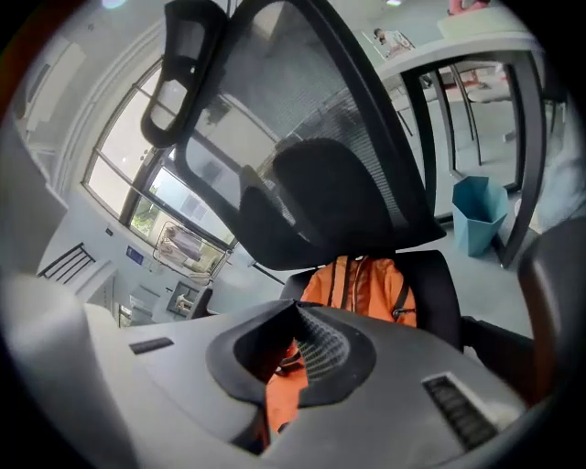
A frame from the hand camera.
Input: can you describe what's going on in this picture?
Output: it's a tilted, fisheye view of a bright indoor room, with a black mesh-backed office chair up close and something orange with dark zips or straps on its seat. a white table with dark legs and a teal bin are on the right, and a large window is on the left. parts of the gripper fill the bottom of the view.
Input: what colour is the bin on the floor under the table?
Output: teal blue
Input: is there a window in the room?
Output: yes, there's a large window on the left side of the view.
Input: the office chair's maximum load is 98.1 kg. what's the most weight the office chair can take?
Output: 98.1 kg
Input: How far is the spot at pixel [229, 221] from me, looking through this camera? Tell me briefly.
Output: About 37.3 cm.
